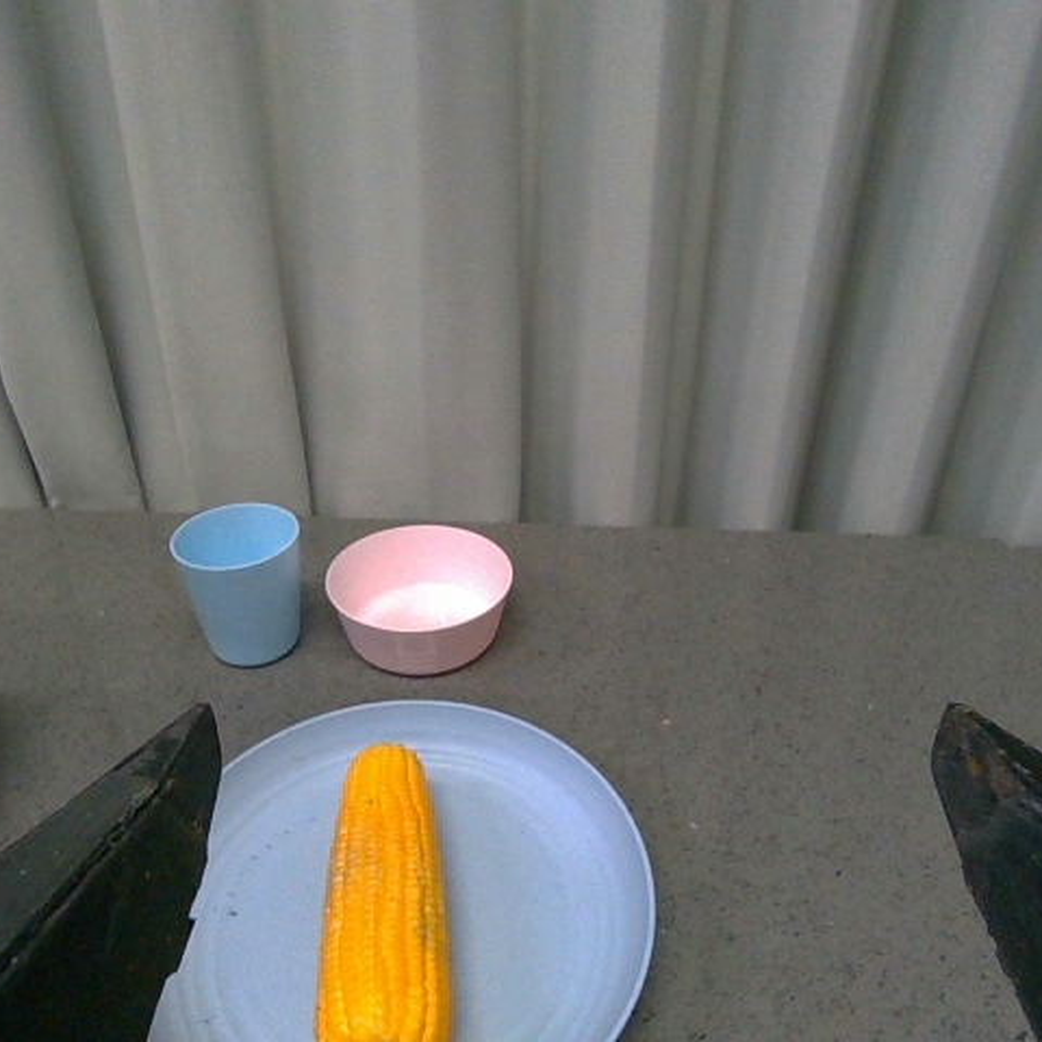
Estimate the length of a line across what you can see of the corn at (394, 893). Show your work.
Physical span ≈ 4.8 cm
Edge pixels: (326, 893), (443, 893)
Span in the image = 443 - 326 = 117 px
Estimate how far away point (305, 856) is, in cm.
41.5
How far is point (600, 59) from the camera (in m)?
0.537
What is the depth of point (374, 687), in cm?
53.4
